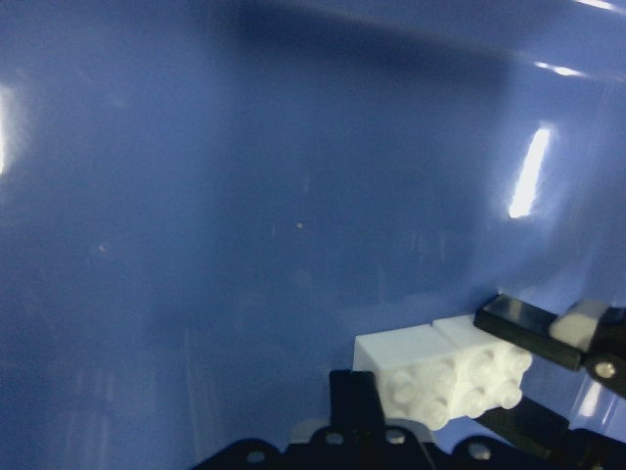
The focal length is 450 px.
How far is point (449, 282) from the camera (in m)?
0.175
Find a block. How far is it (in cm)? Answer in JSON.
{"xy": [444, 371], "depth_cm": 15.9}
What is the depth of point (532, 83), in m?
0.156
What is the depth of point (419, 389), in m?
0.157
